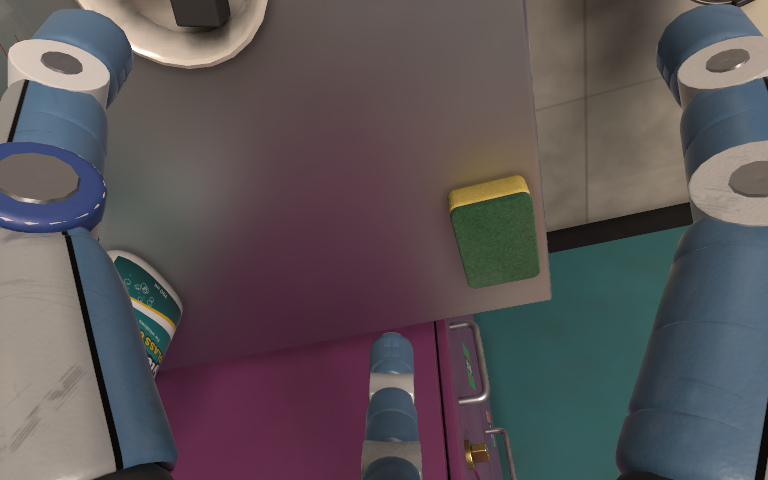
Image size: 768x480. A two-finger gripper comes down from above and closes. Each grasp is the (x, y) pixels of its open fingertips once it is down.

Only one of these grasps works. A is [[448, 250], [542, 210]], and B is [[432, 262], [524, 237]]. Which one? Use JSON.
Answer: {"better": "A", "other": "finger_hits_object"}

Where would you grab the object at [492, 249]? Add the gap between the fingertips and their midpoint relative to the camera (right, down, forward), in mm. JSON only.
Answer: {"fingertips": [[444, 238], [542, 217]], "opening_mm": 86, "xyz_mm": [96, -11, 394]}

